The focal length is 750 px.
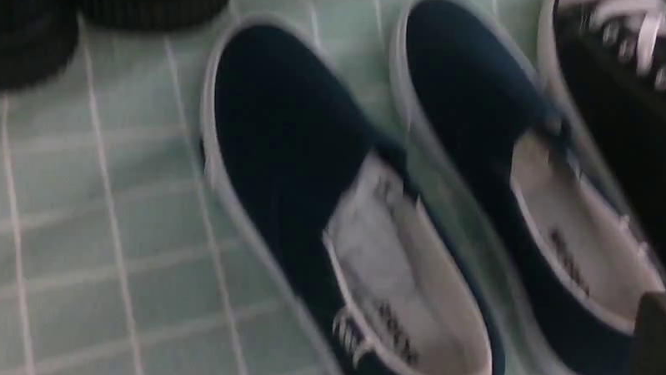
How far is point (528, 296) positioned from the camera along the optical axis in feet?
1.423

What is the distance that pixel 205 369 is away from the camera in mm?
404

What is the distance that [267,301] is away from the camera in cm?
43.1

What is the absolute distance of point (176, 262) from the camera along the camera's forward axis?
435 mm

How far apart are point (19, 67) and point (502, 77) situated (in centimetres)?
28.1

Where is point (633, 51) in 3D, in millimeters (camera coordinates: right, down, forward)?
(200, -91, 486)

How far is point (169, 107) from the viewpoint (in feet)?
1.628

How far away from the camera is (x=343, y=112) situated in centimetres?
43.4

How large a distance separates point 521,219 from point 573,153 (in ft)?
0.189

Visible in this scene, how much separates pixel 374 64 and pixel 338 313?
0.231 meters

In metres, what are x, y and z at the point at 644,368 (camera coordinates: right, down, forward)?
(0.044, 0.026, 0.104)

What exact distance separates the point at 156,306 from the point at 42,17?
162 mm

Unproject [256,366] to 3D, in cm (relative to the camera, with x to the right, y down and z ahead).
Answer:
(-4.0, 9.5, 40.8)

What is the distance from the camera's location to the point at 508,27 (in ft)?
1.949

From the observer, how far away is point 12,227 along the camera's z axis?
17.01 inches

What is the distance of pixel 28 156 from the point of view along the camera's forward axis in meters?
0.459

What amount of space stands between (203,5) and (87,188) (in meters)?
0.126

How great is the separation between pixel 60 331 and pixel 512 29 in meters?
0.396
